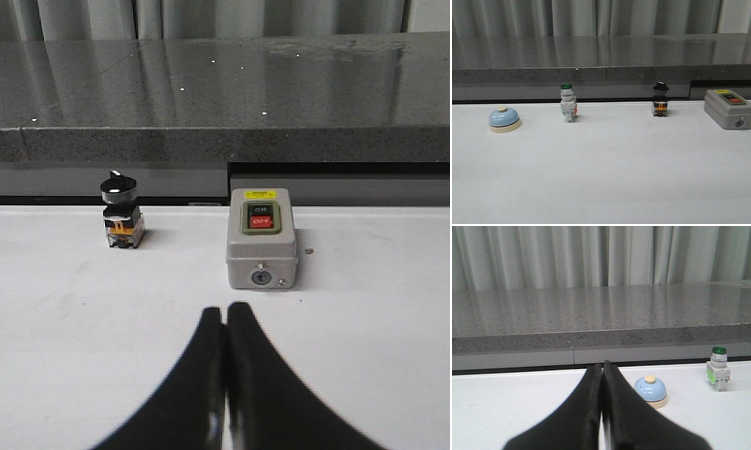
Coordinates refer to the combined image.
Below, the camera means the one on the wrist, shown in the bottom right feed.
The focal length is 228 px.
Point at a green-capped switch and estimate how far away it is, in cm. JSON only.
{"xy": [718, 368], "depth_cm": 43.1}
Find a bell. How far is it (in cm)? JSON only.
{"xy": [650, 391], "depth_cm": 40.2}
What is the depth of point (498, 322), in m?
0.601
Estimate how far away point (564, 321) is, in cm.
58.8
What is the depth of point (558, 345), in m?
0.522
